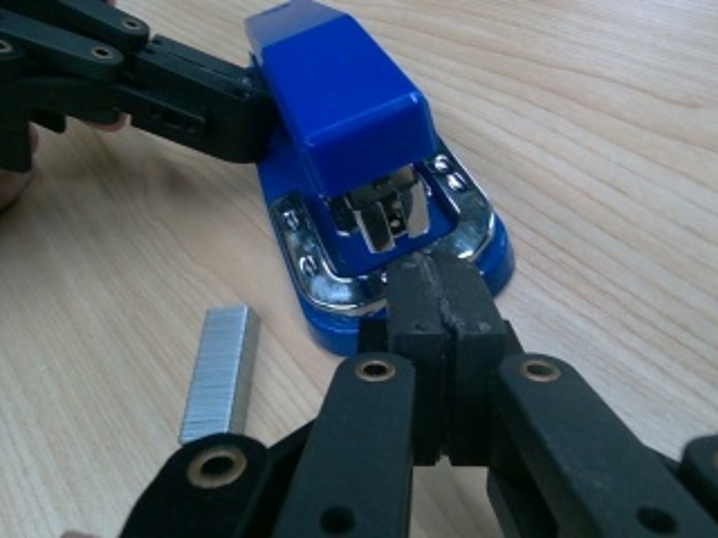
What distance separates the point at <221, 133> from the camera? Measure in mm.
147 mm
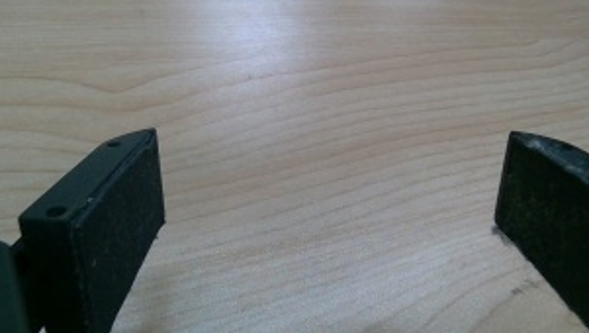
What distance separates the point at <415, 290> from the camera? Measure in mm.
126 mm
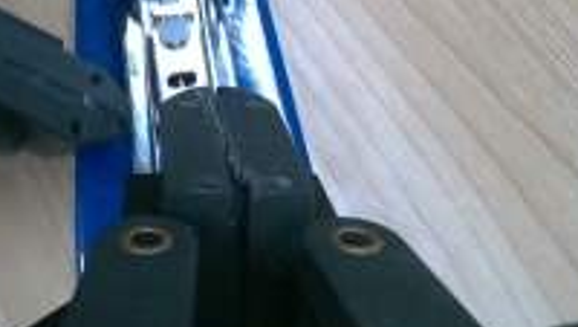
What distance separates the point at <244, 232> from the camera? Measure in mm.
81 mm
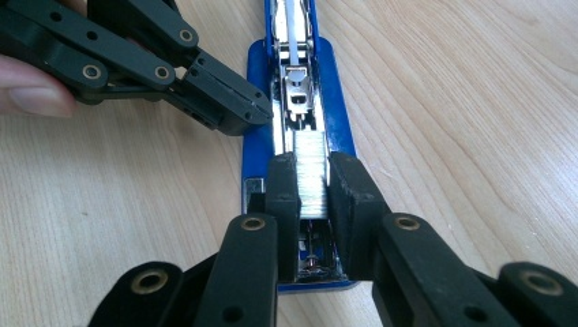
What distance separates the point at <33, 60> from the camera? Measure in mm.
89 mm
